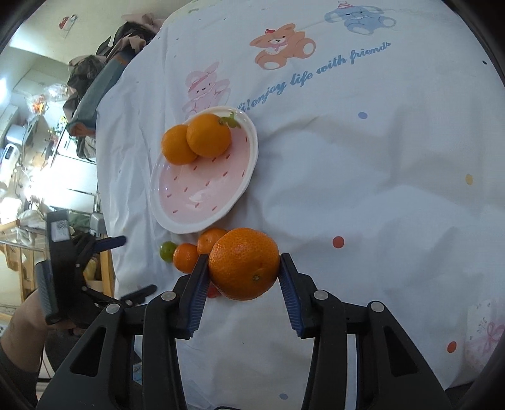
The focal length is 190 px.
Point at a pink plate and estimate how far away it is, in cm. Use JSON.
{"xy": [192, 195], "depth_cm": 28.4}
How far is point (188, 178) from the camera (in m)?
0.297
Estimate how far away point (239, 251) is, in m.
0.099
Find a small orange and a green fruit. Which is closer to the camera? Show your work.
Small orange: at (244, 258), depth: about 9.7 cm
Green fruit: at (167, 248), depth: about 25.8 cm
Comparison: 9.7 < 25.8
Closer: small orange
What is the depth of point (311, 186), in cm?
18.3
